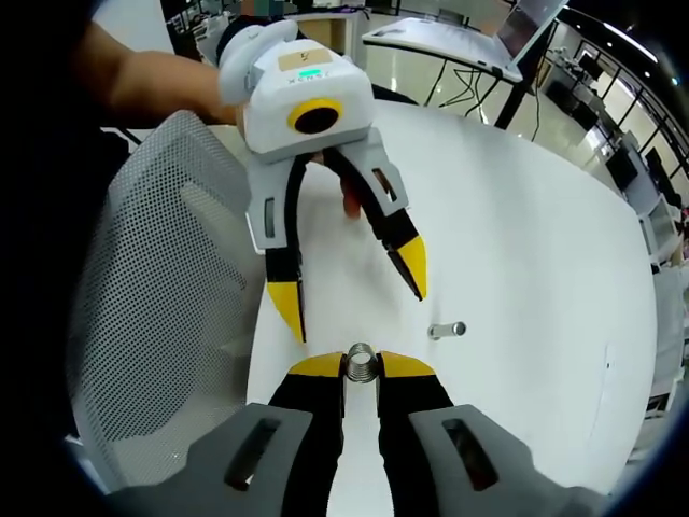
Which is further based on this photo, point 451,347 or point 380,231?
point 451,347

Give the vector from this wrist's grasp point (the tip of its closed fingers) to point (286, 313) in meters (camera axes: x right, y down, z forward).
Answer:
(-0.049, -0.022, 0.021)

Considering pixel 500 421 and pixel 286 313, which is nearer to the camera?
pixel 286 313

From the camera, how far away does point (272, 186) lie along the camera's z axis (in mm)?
137

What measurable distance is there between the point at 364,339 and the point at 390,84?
2198mm

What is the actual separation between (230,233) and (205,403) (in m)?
0.206

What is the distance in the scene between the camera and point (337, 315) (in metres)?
0.222

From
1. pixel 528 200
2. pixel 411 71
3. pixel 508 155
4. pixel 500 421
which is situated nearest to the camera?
pixel 500 421

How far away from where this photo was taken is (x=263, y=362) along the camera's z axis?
0.201 metres

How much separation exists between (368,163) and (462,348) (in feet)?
0.663

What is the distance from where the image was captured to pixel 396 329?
0.217 meters

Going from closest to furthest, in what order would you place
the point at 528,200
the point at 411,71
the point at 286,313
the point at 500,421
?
the point at 286,313 < the point at 500,421 < the point at 528,200 < the point at 411,71

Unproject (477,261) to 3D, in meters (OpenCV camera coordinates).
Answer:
(0.150, 0.007, 0.245)

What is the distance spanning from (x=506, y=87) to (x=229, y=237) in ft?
11.943

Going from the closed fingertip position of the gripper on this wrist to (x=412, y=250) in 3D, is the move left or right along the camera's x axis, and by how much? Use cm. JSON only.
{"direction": "right", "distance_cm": 3.8}

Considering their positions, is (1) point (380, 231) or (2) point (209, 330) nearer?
(1) point (380, 231)

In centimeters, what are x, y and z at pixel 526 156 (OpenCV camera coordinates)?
(35.6, -20.1, 33.2)

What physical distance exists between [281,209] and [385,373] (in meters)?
0.112

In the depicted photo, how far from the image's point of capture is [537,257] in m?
0.248

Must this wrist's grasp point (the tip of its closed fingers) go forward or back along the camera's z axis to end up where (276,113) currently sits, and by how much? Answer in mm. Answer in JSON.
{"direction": "back", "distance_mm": 43}

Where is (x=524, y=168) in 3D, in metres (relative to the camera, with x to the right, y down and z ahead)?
(0.325, -0.163, 0.317)

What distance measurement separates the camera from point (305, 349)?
0.208 meters

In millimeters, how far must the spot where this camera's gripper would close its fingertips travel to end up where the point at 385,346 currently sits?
93

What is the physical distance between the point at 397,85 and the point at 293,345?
221.6cm

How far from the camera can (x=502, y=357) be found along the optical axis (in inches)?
7.91

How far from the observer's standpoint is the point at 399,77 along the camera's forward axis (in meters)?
1.718

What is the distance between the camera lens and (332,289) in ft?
0.762
